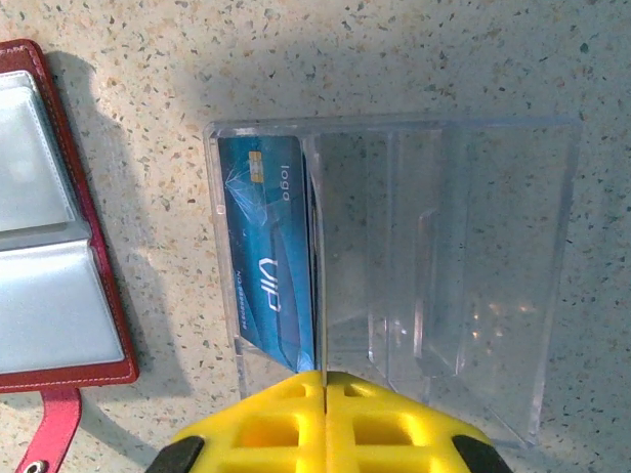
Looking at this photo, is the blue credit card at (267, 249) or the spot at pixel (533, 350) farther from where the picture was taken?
Checking the blue credit card at (267, 249) against the spot at pixel (533, 350), the farther from the camera turns out to be the spot at pixel (533, 350).
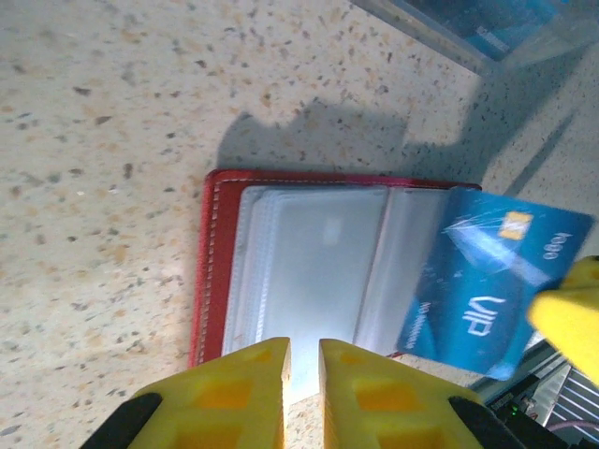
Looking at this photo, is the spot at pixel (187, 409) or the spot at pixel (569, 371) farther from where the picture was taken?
Checking the spot at pixel (187, 409) against the spot at pixel (569, 371), the farther from the camera turns out to be the spot at pixel (569, 371).
